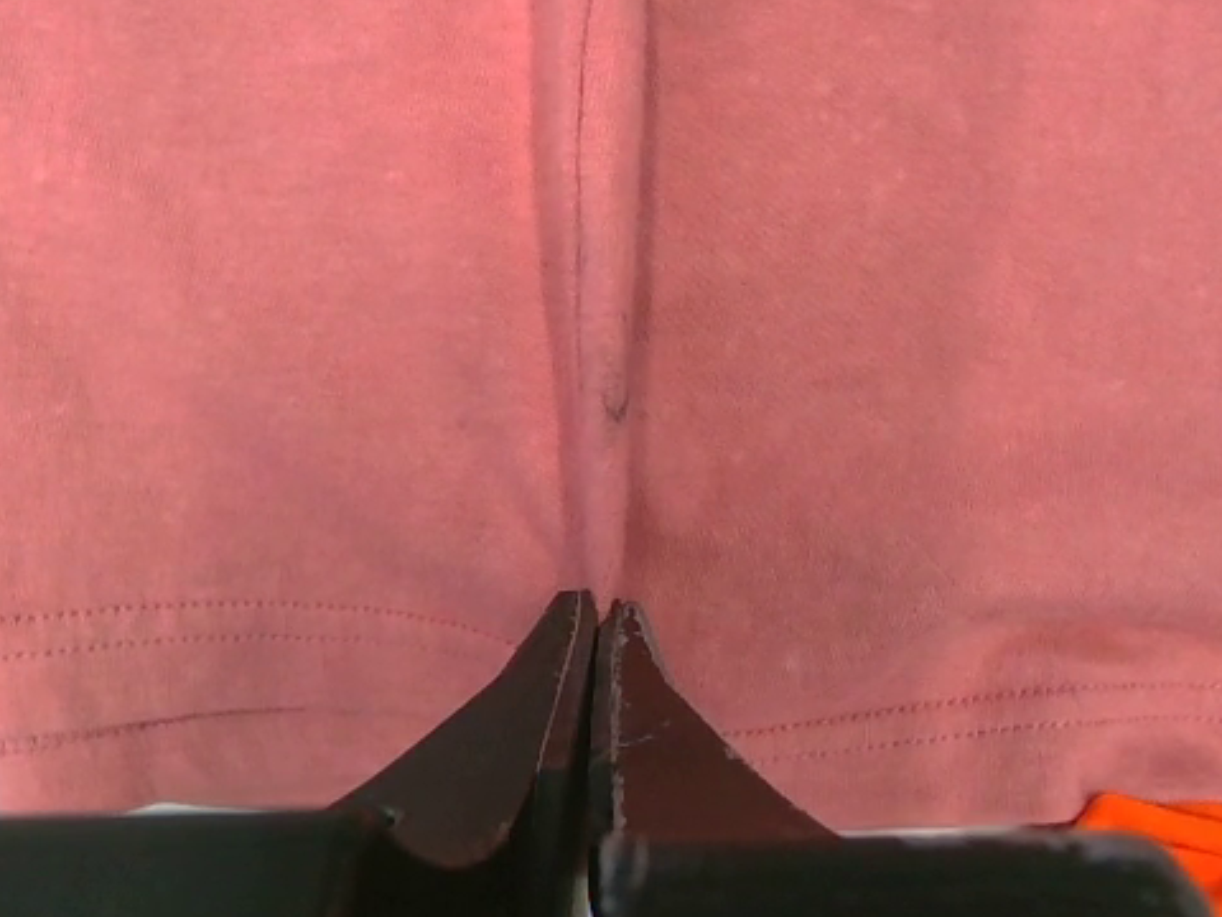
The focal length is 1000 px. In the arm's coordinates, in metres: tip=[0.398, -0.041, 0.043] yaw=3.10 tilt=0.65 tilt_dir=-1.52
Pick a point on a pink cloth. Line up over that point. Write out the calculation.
Pink cloth: pixel (879, 253)
Spot straight below the gripper: (615, 567)
Offset right in the image: about 0.043 m
Offset up in the image: about 0.053 m
Image right, in the arm's axes = (cos(yaw), sin(yaw)) = (cos(3.10), sin(3.10)) = (-0.999, 0.042)
Image up, in the arm's axes = (-sin(yaw), cos(yaw)) = (-0.042, -0.999)
Move = offset right * image right + offset up * image up = 0.043 * (-0.999, 0.042) + 0.053 * (-0.042, -0.999) = (-0.045, -0.051) m
Target = tip + move = (0.398, -0.041) + (-0.045, -0.051) = (0.353, -0.092) m
Distance to move = sqrt((-0.045)^2 + (-0.051)^2) = 0.068 m
Lined up to begin with (within 0.02 m)? 0.068 >= 0.02, so no
